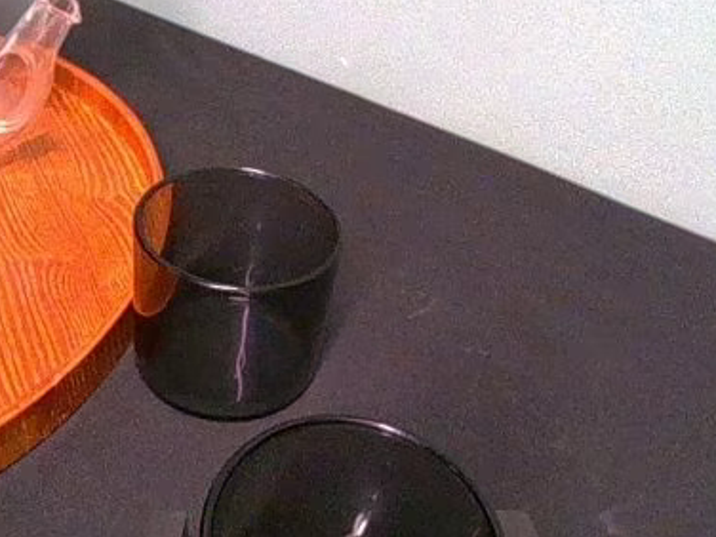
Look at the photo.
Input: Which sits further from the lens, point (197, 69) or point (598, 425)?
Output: Point (197, 69).
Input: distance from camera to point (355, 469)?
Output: About 190 mm.
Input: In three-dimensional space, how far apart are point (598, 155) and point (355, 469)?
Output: About 278 mm.
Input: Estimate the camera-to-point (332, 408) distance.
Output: About 259 mm.
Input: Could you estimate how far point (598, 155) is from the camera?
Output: About 410 mm.
